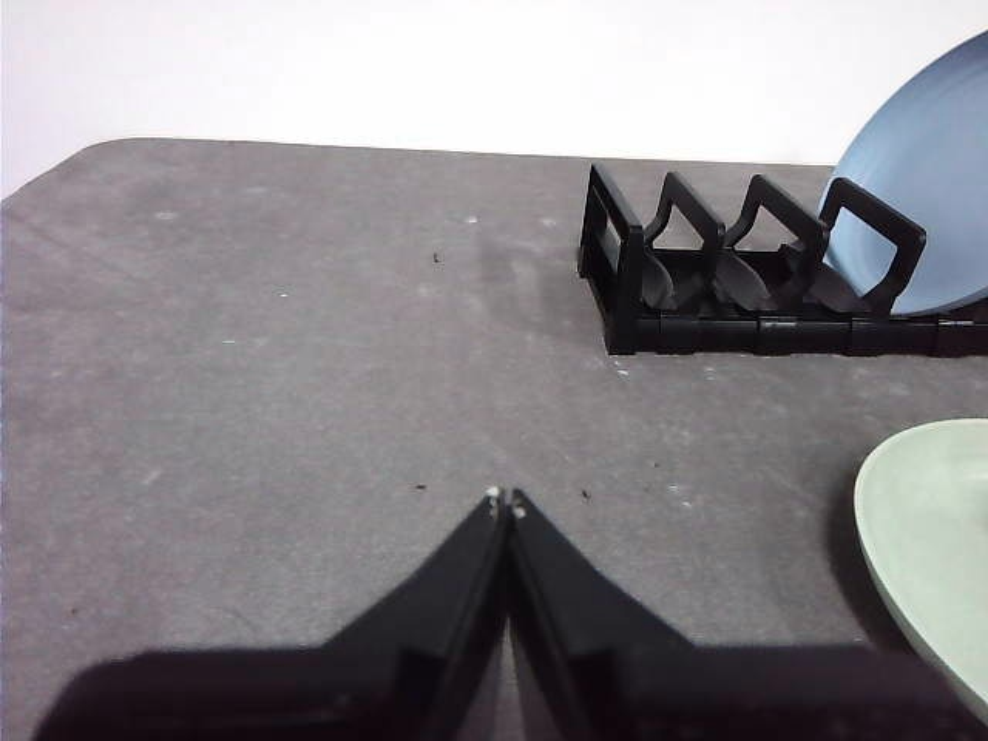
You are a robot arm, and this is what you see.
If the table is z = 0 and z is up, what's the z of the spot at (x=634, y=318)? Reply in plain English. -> The spot at (x=634, y=318) is 2.1cm above the table.
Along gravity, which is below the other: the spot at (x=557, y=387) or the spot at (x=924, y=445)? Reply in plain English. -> Of the spot at (x=557, y=387) and the spot at (x=924, y=445), the spot at (x=557, y=387) is lower.
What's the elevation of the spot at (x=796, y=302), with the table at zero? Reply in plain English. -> The spot at (x=796, y=302) is 1.9cm above the table.
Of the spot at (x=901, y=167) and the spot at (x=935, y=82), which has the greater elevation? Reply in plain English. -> The one that's higher is the spot at (x=935, y=82).
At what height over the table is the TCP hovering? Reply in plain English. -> The fingertips are 11.9cm off the table.
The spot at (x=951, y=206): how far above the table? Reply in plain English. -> The spot at (x=951, y=206) is 7.5cm above the table.
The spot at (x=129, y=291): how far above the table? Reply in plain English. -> Relative to the table, the height of the spot at (x=129, y=291) is 0.0cm.
